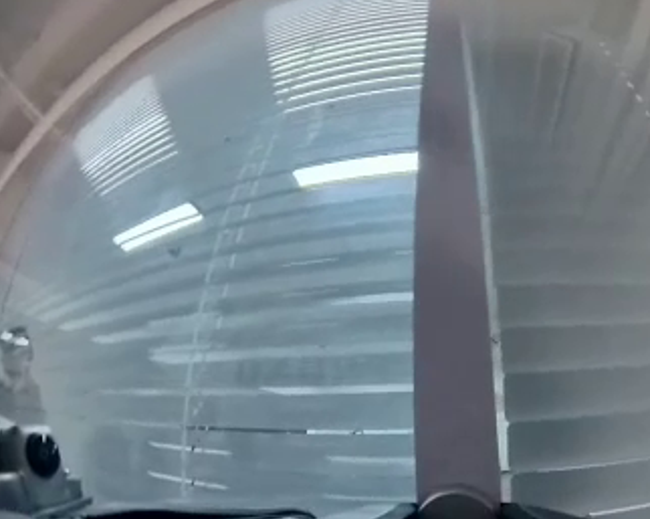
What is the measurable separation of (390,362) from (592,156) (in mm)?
197

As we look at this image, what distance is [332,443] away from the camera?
139mm

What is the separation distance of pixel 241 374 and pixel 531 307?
0.168m

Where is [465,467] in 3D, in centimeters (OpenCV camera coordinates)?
(4.1, 6.6, 7.5)

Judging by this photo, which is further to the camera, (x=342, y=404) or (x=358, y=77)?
(x=358, y=77)

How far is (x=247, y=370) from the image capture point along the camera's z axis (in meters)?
0.181

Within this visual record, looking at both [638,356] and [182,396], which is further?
[182,396]

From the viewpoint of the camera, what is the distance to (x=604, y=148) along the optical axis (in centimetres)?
16.2

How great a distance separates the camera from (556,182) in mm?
159

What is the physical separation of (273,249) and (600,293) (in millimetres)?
203

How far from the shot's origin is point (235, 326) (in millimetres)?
203

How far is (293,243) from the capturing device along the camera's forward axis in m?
0.217

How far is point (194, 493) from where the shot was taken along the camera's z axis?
0.530 feet

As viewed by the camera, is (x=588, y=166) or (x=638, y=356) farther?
(x=588, y=166)

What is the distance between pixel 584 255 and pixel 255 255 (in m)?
0.208

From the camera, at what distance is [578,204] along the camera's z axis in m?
0.146

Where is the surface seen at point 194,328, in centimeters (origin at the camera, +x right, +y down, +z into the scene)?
(-9.2, 4.3, 21.9)
